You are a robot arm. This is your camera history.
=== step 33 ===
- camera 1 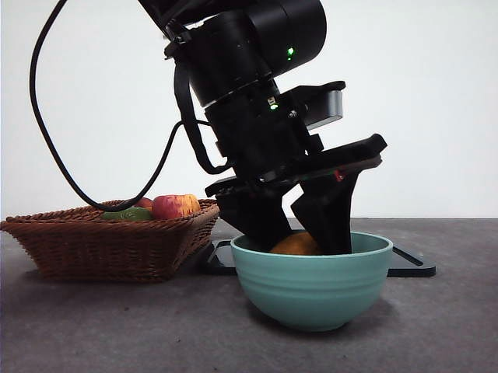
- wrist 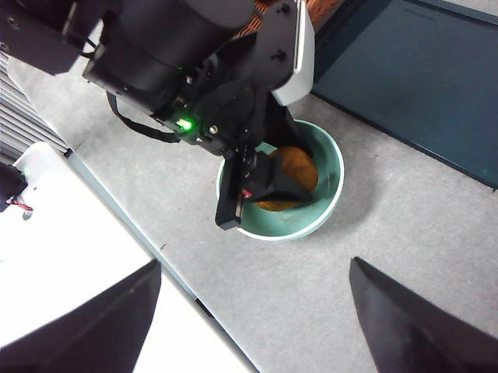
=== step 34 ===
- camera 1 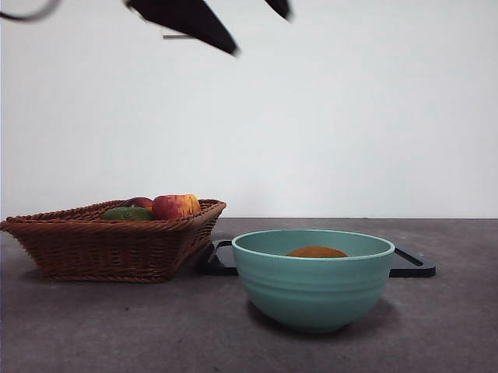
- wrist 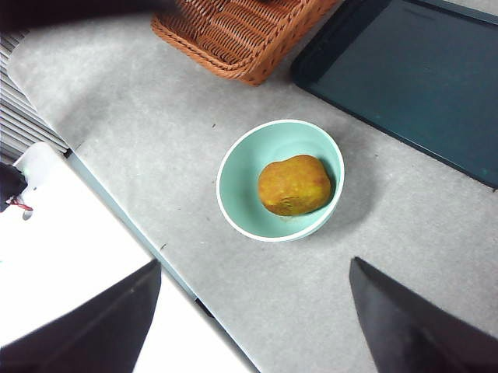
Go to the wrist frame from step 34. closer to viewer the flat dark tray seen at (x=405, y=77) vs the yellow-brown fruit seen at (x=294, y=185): the yellow-brown fruit
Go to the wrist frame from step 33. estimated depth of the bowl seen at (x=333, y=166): 31.6 centimeters
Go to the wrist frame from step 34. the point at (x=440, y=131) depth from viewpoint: 33.7 centimeters
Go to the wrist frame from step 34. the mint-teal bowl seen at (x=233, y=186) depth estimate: 34.3 centimeters
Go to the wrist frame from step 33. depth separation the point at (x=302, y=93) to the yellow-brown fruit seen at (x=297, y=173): 7.7 centimeters
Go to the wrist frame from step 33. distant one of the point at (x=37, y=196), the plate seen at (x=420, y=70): the point at (x=37, y=196)
